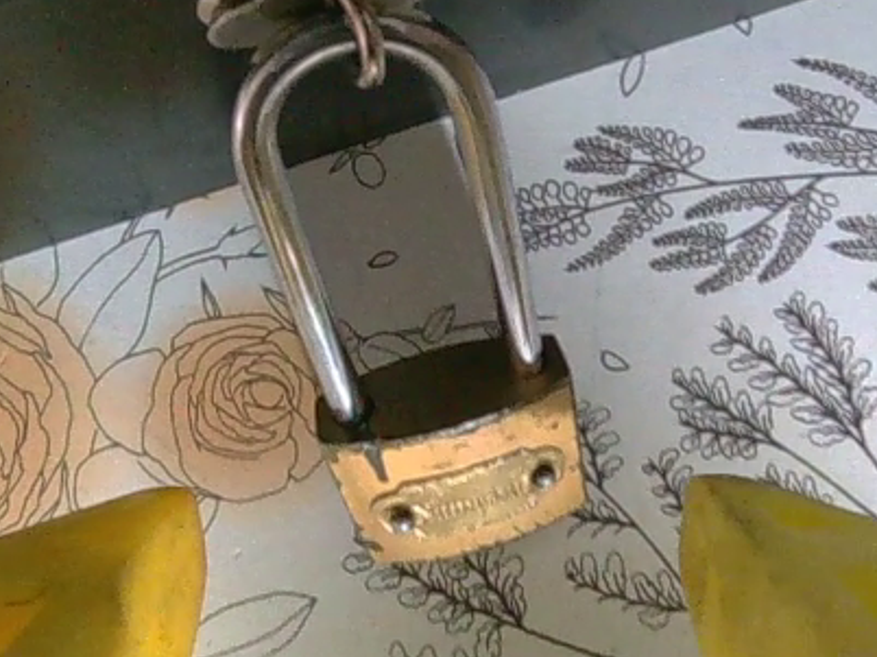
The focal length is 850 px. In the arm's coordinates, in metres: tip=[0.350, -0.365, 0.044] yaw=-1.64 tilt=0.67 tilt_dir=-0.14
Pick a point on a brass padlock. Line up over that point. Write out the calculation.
Brass padlock: pixel (450, 446)
Where the gripper would land: (439, 516)
Error right in the image ≈ 0.000 m
Error up in the image ≈ 0.008 m
Image right, in the arm's axes = (cos(yaw), sin(yaw)) = (cos(-1.64), sin(-1.64)) = (-0.069, -0.998)
Image up, in the arm's axes = (-sin(yaw), cos(yaw)) = (0.998, -0.069)
Move = error right * image right + error up * image up = 0.000 * (-0.069, -0.998) + 0.008 * (0.998, -0.069) = (0.008, -0.001) m
Goal = tip + move = (0.350, -0.365) + (0.008, -0.001) = (0.358, -0.366) m
Distance to move = sqrt(0.008^2 + (-0.001)^2) = 0.008 m
Already lined up (within 0.02 m)? 0.008 < 0.02, so yes
